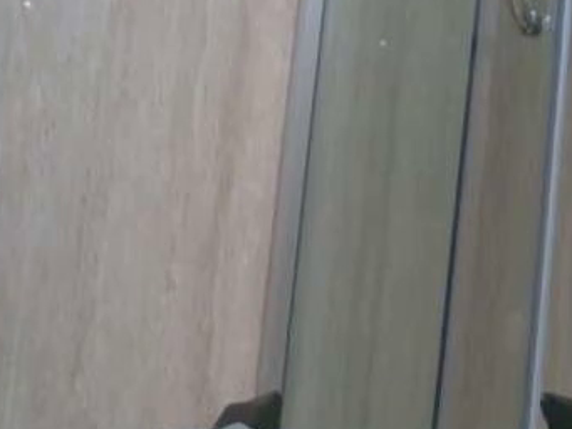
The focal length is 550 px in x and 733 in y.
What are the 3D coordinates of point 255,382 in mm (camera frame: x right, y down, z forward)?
(-42, 188, 833)

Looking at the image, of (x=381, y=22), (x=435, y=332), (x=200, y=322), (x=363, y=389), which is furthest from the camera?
(x=200, y=322)

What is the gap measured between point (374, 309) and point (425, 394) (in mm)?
121

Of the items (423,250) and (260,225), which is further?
(260,225)

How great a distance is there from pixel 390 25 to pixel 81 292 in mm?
479

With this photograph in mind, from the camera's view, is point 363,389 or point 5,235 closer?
point 363,389

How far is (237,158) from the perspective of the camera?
83.9cm

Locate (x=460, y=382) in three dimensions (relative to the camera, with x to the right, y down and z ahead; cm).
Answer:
(16.7, 12.1, 50.1)

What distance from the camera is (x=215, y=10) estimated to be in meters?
0.821

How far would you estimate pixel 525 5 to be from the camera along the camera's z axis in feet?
1.587

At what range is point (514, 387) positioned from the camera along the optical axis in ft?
1.518

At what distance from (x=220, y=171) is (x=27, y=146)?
23.8cm

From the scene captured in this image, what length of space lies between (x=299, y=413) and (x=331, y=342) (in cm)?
10.4

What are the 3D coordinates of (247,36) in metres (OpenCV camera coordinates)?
(-0.053, -0.199, 0.838)

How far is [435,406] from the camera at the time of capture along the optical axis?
51.9 centimetres

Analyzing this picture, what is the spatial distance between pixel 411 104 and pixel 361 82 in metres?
0.136

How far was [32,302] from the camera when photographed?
750 millimetres

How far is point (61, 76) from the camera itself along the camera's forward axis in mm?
753

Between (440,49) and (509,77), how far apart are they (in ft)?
0.329

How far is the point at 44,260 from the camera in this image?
2.469 feet

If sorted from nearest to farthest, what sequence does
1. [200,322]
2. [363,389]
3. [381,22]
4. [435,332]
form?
1. [435,332]
2. [363,389]
3. [381,22]
4. [200,322]

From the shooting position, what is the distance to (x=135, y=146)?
0.787m

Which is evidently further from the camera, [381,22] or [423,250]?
[381,22]
